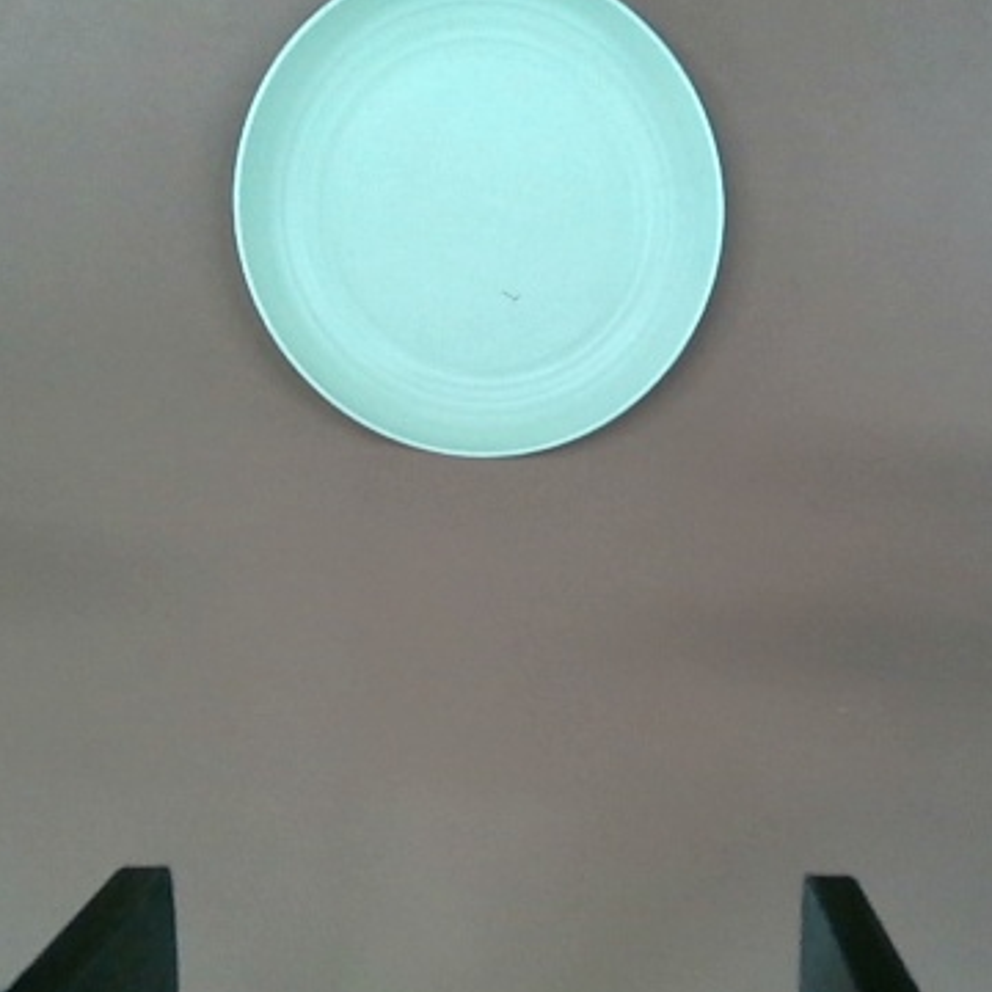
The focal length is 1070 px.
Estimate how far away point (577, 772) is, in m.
0.60
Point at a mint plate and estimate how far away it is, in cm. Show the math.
Pixel: (480, 202)
Endpoints: (232, 205), (723, 205)
Span in pixels = 723 - 232 = 491 px
True span: about 22.7 cm
Distance = focal length * true span / span in pixels = 1070 * 22.7 / 491 = 49.5 cm
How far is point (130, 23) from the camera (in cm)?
48.9
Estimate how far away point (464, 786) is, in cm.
60.5
